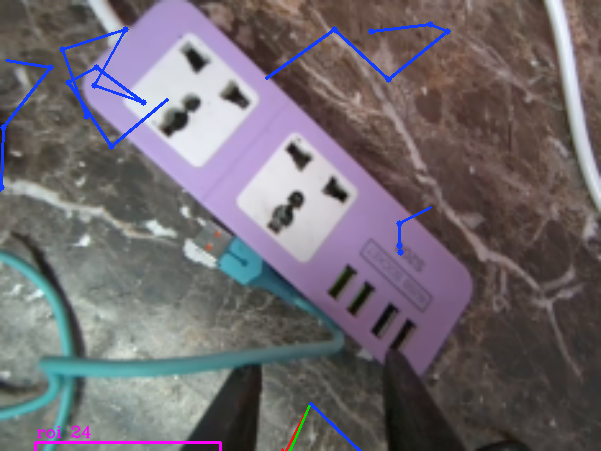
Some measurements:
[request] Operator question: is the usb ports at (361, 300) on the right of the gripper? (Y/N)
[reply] Y
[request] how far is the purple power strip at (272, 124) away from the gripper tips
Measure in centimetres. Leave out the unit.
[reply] 7.8
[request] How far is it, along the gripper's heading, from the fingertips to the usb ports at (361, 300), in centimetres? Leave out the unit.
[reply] 2.7
